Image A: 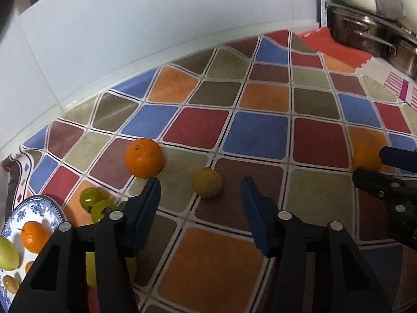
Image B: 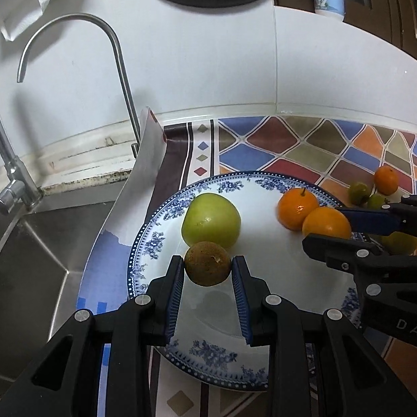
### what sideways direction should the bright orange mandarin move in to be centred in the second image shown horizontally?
Left

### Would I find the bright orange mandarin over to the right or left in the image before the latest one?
Left

